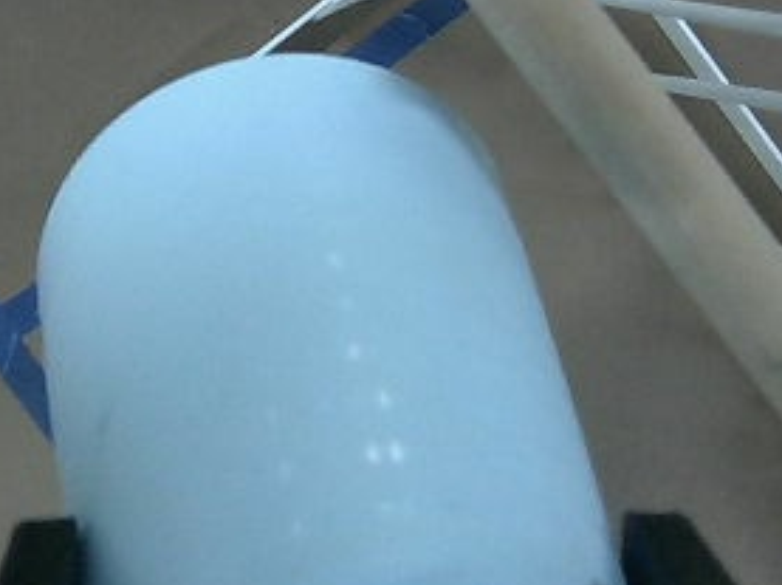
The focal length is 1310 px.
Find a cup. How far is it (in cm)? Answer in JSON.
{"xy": [303, 391], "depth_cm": 14.3}
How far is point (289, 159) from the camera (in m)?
0.165
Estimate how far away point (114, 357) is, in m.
0.158
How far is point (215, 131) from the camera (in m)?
0.171
